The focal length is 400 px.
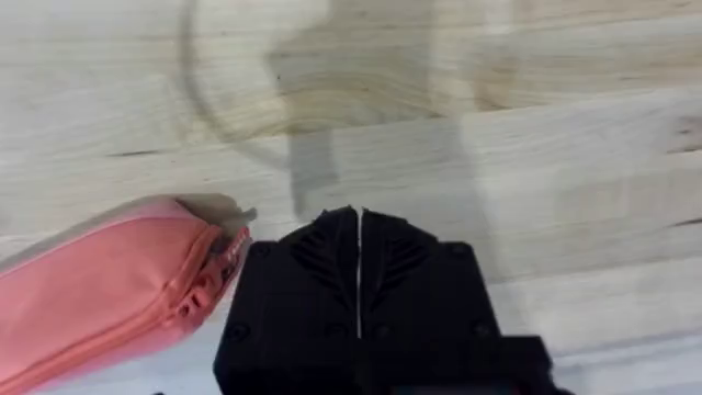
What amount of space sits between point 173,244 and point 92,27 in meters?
0.127

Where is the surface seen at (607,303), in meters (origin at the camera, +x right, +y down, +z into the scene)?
(0.208, 0.092, 0.331)

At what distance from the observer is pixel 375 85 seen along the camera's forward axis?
0.804 feet

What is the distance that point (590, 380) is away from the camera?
366mm

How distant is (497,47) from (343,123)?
0.341 feet

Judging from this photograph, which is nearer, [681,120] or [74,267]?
[74,267]

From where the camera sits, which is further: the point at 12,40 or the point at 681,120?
the point at 681,120

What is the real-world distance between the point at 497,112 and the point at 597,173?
91 mm

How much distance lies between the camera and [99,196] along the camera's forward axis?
0.255m

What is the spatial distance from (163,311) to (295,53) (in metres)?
0.157

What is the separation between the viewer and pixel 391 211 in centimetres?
27.9

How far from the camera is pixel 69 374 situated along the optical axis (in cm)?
19.3

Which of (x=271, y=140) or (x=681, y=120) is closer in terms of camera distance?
(x=271, y=140)

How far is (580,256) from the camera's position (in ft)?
1.015

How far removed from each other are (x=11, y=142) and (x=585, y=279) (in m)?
0.408

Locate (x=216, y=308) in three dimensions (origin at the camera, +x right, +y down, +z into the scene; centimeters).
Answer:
(-10.3, 8.7, 29.8)

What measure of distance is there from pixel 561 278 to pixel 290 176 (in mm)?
226

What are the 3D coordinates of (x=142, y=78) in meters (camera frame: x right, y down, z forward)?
(-0.123, -0.066, 0.231)

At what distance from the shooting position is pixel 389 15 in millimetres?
232

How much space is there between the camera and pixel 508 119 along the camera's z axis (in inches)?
10.29

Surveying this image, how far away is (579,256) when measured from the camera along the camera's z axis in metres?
0.309
